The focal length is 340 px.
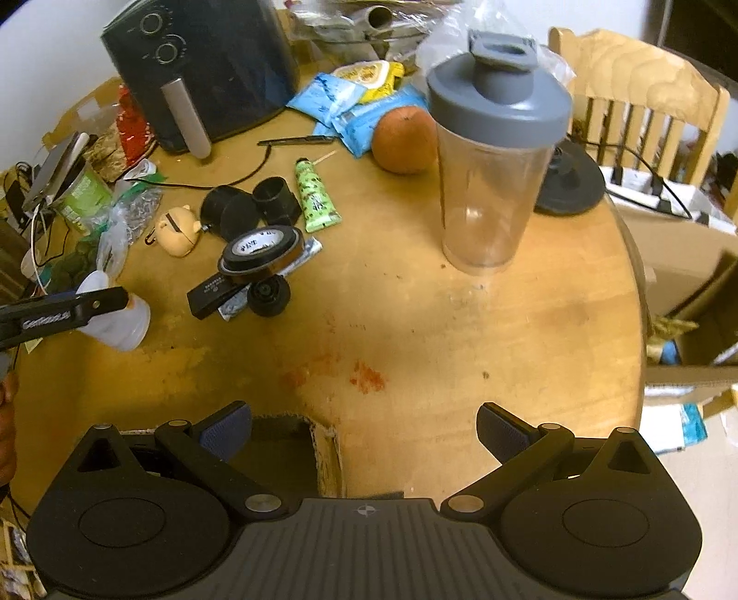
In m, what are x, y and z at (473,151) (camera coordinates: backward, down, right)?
(-0.179, -0.099, 0.063)

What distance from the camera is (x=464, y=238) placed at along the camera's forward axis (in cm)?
26.4

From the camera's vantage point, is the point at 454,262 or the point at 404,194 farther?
the point at 404,194

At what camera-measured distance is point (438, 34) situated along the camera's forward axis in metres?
0.283

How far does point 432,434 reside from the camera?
0.249 m

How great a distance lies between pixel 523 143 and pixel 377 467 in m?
0.237

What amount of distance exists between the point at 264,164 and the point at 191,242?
0.152 metres

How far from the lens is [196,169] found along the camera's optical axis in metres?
0.450

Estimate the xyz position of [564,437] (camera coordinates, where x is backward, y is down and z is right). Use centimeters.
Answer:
(-8.2, 3.3, 5.6)

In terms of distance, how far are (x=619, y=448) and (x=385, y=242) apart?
28.6 centimetres

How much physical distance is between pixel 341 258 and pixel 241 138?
0.314 m

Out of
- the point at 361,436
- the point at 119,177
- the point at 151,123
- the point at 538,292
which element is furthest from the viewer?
the point at 119,177

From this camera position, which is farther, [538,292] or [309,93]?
[309,93]

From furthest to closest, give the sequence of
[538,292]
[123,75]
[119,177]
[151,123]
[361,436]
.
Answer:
[119,177] > [151,123] > [123,75] > [538,292] > [361,436]

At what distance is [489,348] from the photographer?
27.0 cm

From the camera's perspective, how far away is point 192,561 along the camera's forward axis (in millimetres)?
37

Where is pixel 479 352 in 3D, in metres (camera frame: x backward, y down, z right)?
(-0.270, 0.025, 0.092)

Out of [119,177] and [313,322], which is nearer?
[313,322]

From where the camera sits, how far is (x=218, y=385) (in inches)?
11.49

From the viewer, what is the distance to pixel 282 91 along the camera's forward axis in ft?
1.453

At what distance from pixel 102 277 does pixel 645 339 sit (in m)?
0.484

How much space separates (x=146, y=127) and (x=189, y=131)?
0.731ft

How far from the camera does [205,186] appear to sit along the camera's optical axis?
424 millimetres
